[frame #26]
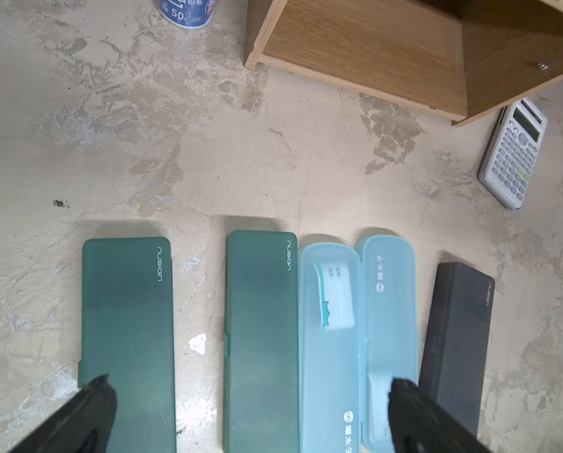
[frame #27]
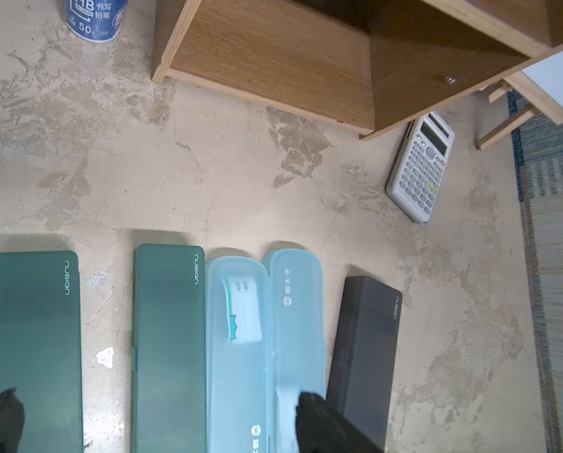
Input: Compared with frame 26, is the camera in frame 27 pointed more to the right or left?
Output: Right
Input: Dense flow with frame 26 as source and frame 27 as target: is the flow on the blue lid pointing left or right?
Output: Left
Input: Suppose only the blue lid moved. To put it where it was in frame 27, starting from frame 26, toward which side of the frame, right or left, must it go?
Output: Left
